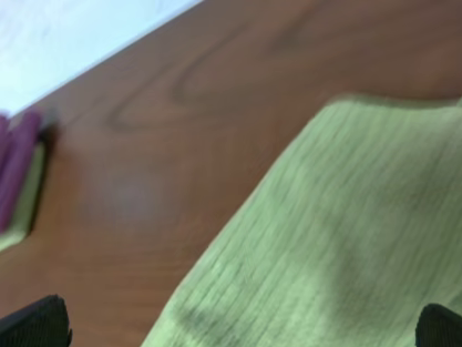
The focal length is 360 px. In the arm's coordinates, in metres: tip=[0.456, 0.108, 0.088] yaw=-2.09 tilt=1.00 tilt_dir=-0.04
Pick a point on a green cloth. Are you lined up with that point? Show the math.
Green cloth: pixel (392, 220)
Going straight down, the gripper lands at: (362, 342)
Gap right in the picture ≈ 0.022 m
Gap up in the picture ≈ 0.056 m
Picture right, in the arm's axes = (cos(yaw), sin(yaw)) = (cos(-2.09), sin(-2.09)) = (-0.496, -0.868)
Picture up, in the arm's axes = (-sin(yaw), cos(yaw)) = (0.868, -0.496)
Move = gap right × picture right + gap up × picture up = 0.022 × (-0.496, -0.868) + 0.056 × (0.868, -0.496) = (0.038, -0.047) m
Target = tip + move = (0.456, 0.108) + (0.038, -0.047) = (0.494, 0.061) m
Distance to move = √(0.038² + (-0.047)²) = 0.060 m
Lined up (within 0.02 m)? 0.060 ≥ 0.02, so no
